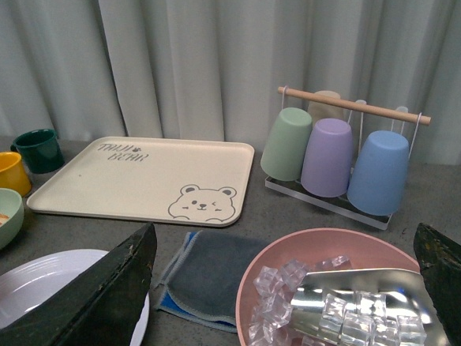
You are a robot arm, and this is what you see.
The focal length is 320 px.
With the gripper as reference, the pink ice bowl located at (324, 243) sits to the right.
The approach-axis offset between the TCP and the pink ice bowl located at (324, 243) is 189mm.
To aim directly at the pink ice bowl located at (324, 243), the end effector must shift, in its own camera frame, down.
